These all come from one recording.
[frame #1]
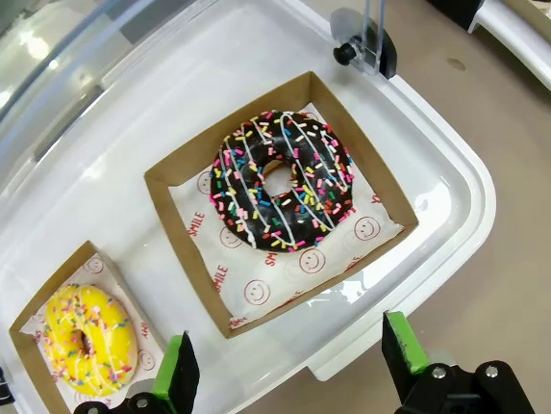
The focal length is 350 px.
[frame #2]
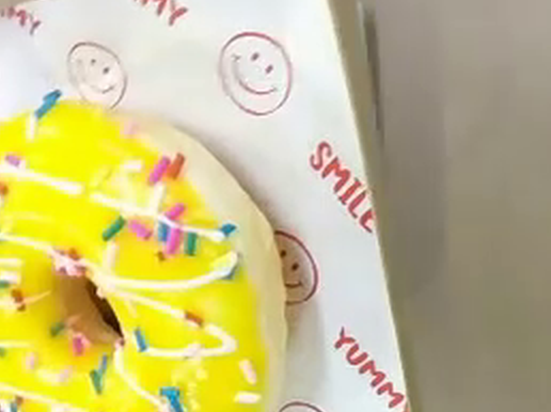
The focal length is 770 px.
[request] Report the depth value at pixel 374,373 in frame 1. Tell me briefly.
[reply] Roughly 22 centimeters.
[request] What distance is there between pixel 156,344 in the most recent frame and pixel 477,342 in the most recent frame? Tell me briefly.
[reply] They're about 28 centimeters apart.
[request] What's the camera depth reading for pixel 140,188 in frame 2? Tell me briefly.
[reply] Pixel 140,188 in frame 2 sits about 16 centimeters away.
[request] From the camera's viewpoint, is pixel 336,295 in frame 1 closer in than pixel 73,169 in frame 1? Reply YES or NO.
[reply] YES
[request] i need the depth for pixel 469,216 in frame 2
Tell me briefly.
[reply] Depth: 40 centimeters.
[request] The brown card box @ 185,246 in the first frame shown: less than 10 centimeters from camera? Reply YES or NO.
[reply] NO
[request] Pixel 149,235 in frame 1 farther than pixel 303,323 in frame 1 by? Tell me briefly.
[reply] Pixel 149,235 in frame 1 is 3 centimeters farther back.
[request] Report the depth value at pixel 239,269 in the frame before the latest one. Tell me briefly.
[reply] 24 centimeters.
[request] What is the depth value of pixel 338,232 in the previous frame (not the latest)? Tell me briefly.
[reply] I'd estimate 23 centimeters.
